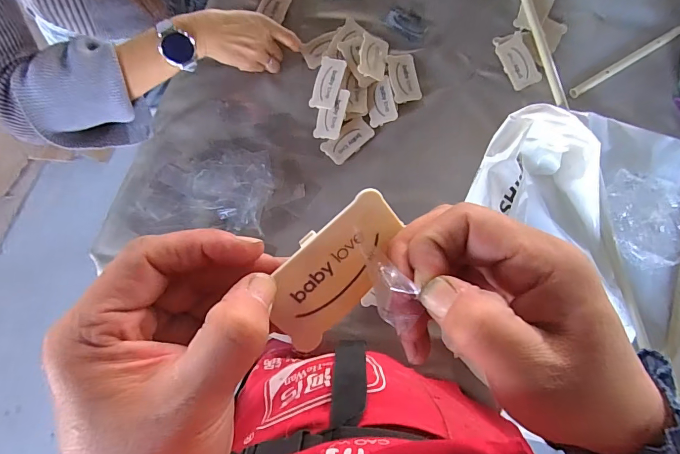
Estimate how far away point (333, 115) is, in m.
0.573
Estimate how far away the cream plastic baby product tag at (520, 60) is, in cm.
59.2
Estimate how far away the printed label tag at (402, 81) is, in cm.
58.4
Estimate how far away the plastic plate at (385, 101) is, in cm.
58.1
